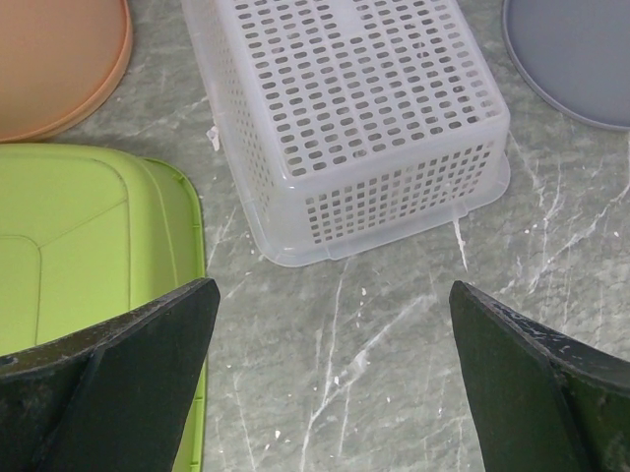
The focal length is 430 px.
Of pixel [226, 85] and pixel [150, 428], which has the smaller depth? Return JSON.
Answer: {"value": "pixel [150, 428]"}
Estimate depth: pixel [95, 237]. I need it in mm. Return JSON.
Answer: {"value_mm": 329}
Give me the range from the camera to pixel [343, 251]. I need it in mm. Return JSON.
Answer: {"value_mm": 402}
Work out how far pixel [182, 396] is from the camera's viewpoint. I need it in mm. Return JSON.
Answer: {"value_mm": 125}
